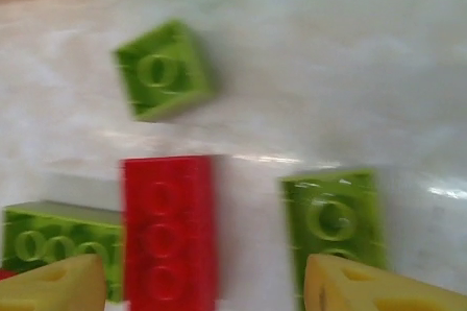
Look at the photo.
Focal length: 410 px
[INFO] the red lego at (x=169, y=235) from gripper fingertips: 6 cm
